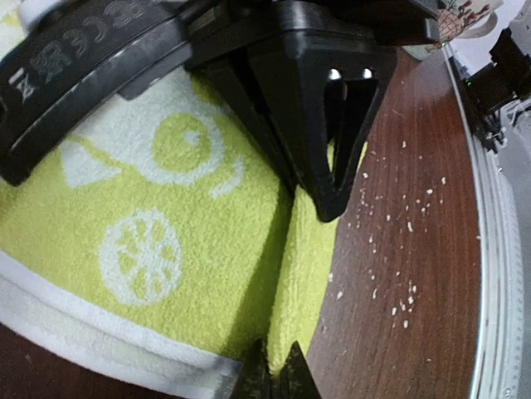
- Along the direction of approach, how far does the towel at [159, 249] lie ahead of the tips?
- 0.01 m
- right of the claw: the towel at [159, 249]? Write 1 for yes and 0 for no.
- 0
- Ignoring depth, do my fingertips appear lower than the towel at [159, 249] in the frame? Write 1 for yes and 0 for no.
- 1
